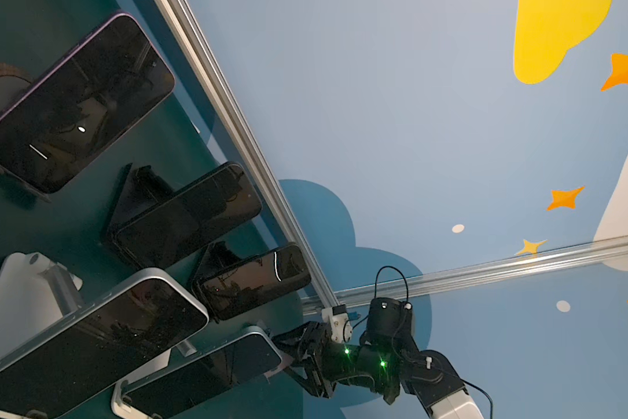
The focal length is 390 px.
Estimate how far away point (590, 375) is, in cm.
73.5
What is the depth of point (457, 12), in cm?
50.1
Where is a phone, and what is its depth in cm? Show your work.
Pixel: (112, 80)
Opposite edges: (4, 172), (152, 45)
Size in the image = √((152 − 4)² + (172 − 45)²) = 195 px
Physical size ≈ 14.3 cm
Distance = focal length × physical size ÷ size in the image = 390 × 14.3 ÷ 195 = 28.6 cm
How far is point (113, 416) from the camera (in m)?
0.357
